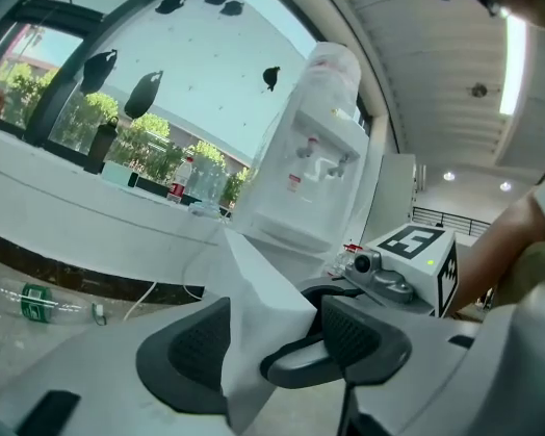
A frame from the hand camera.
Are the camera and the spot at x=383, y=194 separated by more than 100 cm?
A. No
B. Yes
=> B
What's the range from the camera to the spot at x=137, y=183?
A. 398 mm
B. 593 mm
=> B
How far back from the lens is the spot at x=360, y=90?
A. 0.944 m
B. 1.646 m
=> B
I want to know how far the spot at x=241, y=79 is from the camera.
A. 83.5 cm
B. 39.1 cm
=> A
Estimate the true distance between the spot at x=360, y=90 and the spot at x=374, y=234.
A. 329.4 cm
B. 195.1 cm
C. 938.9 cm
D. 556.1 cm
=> B
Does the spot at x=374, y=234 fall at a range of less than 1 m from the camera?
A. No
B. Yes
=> A
